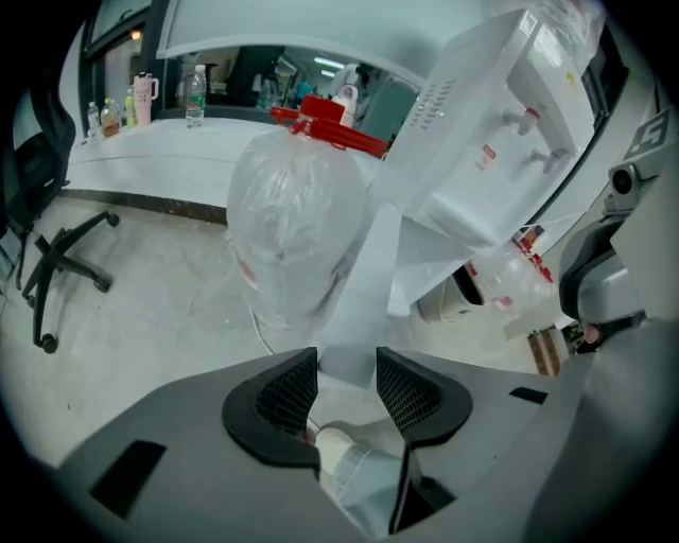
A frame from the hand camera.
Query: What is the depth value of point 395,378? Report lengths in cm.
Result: 7.3 cm
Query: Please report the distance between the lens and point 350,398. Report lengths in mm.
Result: 399 mm
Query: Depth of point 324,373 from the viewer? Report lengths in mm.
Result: 93 mm
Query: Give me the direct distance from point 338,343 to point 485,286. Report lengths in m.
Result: 0.817 m
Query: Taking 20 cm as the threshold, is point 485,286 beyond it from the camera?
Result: yes
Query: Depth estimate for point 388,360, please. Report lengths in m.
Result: 0.080 m
